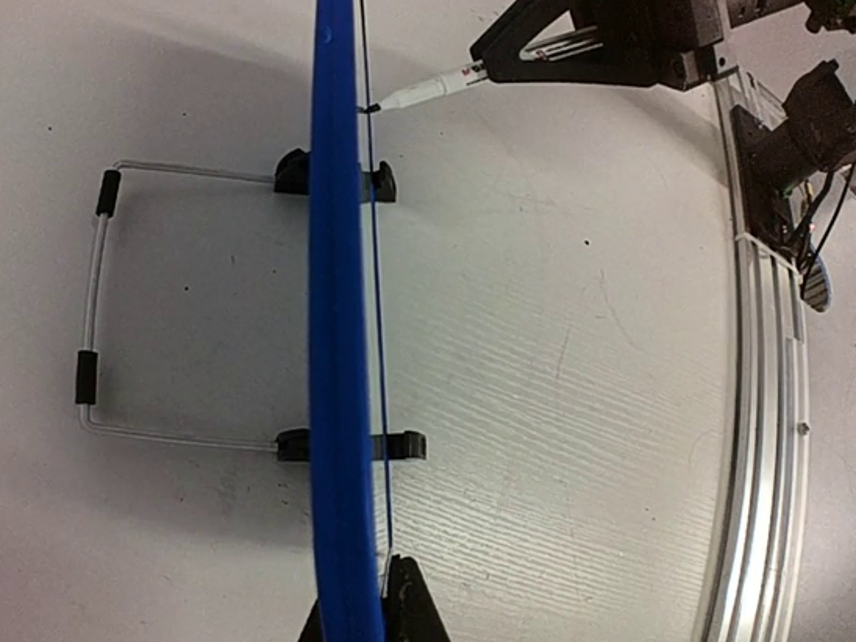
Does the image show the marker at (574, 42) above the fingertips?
Yes

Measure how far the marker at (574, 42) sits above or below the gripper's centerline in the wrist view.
0.104 meters up

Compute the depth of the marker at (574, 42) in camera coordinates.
Roughly 0.209 meters

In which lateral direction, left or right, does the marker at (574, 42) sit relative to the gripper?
Right

